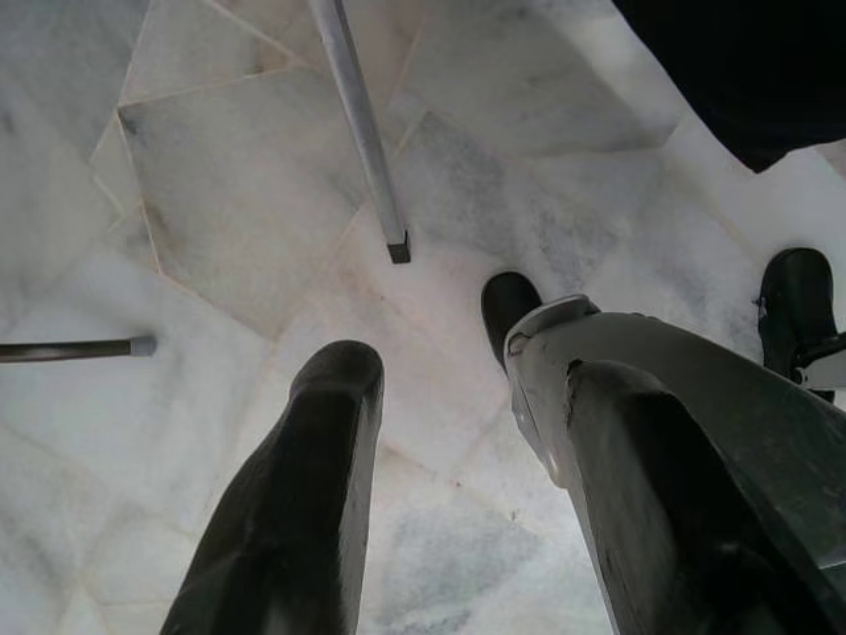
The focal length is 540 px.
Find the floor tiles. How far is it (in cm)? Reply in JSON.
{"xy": [239, 187], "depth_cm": 64.1}
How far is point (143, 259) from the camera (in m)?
0.661
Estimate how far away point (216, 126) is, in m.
0.637
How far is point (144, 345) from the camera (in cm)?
65.9
